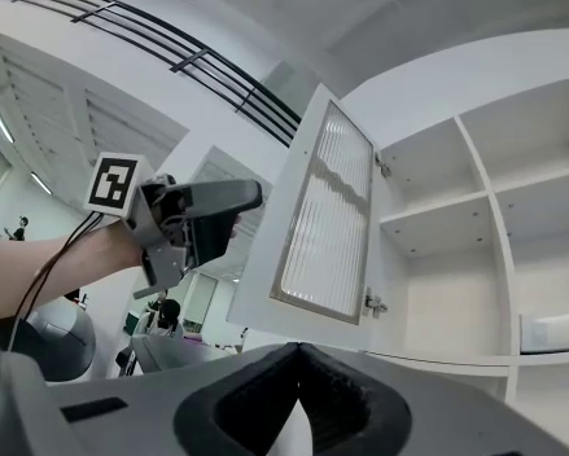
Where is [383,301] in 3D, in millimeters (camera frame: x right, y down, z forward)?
(233, 173, 408)

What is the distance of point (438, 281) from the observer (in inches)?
18.19

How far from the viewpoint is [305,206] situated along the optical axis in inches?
13.43

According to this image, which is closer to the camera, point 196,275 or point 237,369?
point 237,369

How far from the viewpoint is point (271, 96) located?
2.205 metres

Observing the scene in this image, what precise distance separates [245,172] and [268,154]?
0.290m

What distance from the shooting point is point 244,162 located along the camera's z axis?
5.179 feet

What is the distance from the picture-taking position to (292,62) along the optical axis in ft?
7.991

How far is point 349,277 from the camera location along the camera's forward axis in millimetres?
358

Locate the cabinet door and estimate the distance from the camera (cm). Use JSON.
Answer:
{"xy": [314, 218], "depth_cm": 34.6}

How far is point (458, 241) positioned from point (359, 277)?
1.079 feet

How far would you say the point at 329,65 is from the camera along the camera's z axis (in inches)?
100.16

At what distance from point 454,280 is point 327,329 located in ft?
1.423

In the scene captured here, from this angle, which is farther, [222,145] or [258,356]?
[222,145]

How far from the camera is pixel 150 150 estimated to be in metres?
2.045

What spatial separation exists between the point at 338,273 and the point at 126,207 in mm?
329

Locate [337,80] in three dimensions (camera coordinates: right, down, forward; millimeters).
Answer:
(802, -2419, 2746)

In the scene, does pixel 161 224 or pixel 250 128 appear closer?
pixel 161 224
